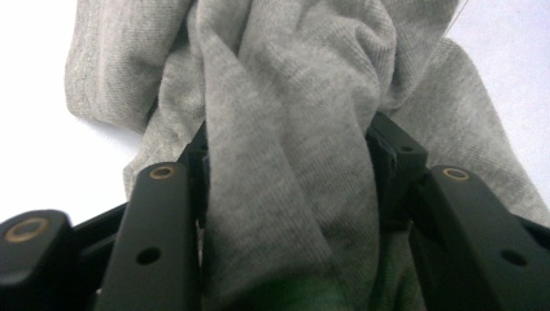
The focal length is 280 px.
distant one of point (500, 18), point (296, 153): Point (500, 18)
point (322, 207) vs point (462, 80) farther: Point (462, 80)
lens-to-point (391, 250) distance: 8.8 cm
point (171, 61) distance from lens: 9.6 cm
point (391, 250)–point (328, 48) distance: 6.6 cm
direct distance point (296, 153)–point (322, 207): 1.6 cm
